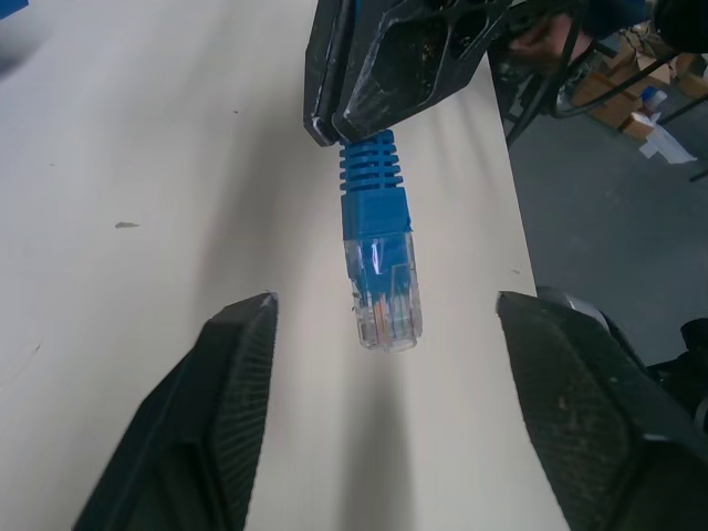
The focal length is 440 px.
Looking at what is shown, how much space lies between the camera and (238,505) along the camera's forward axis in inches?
2.73

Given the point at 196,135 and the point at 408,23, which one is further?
the point at 196,135

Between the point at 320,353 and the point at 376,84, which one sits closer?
the point at 376,84

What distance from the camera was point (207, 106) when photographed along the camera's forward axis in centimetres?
20.5

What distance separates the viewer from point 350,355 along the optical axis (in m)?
0.156

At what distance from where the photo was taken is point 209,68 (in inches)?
8.75

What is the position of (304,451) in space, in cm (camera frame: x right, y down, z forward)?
(-1.5, 5.6, 13.3)

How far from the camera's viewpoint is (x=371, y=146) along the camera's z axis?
0.094 meters

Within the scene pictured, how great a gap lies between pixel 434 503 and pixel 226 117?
0.182 m

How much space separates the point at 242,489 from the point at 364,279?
48 millimetres

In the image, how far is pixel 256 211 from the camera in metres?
0.181

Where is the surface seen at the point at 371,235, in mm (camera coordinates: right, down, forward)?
(4, -7, 94)

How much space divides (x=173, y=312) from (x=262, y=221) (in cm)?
5.3

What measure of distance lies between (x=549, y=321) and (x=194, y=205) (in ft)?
0.459

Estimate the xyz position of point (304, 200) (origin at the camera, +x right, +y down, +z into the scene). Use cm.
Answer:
(-2.1, -3.0, 19.2)

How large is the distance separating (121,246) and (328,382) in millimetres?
86

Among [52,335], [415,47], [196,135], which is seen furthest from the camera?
[196,135]

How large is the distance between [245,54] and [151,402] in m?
0.223

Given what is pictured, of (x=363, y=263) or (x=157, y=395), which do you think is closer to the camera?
(x=157, y=395)

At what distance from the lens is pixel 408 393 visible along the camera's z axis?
15.5cm

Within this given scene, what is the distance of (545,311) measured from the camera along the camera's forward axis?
8.2 centimetres

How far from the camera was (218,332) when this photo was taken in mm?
77

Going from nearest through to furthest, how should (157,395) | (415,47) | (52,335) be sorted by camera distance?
(157,395)
(415,47)
(52,335)
